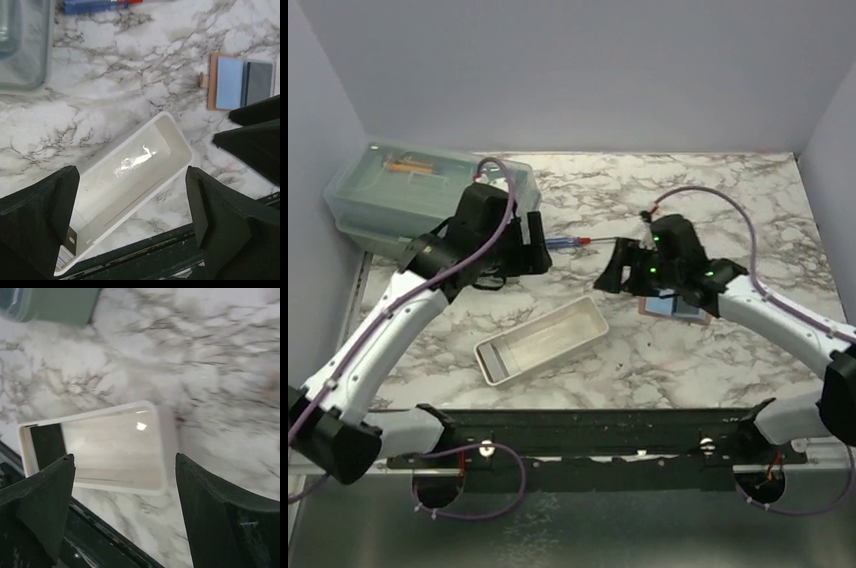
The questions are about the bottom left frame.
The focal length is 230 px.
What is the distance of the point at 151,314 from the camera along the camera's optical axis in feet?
0.907

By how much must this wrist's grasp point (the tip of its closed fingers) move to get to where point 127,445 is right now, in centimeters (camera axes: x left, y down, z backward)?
(0.6, 0.4, -17.1)

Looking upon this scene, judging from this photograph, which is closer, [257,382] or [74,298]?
[257,382]

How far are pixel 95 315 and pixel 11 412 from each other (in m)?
0.304

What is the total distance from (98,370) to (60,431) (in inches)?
5.10

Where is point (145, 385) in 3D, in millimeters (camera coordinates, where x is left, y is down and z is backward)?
(-7, -55, -294)

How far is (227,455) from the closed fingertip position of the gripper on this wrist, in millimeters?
147

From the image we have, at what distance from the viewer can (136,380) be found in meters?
0.301

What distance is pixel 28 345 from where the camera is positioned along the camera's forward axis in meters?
0.422

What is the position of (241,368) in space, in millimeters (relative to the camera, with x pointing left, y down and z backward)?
(-102, -59, -231)

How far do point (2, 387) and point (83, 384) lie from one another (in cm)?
26.4

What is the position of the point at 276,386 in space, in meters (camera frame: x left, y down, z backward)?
(-0.128, -0.039, -0.216)

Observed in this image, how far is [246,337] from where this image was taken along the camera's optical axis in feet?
0.736

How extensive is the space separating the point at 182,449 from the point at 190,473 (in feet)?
0.564

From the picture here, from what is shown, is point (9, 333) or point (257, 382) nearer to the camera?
point (257, 382)

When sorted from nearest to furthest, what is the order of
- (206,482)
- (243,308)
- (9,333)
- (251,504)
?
1. (251,504)
2. (206,482)
3. (243,308)
4. (9,333)

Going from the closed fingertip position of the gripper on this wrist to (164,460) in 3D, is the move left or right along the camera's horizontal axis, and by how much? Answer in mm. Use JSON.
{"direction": "right", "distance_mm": 34}

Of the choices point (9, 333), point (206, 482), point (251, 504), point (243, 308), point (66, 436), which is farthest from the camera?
point (9, 333)

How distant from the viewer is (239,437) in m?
0.241

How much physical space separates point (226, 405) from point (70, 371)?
24.8 centimetres

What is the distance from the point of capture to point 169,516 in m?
0.303

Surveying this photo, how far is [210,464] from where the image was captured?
0.262 m

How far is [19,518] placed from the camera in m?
0.076

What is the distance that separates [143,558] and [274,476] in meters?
0.226

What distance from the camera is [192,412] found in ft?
0.870

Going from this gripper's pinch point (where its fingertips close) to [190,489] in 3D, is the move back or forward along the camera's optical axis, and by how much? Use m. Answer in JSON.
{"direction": "back", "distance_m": 0.041}

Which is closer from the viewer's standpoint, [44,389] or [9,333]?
[44,389]
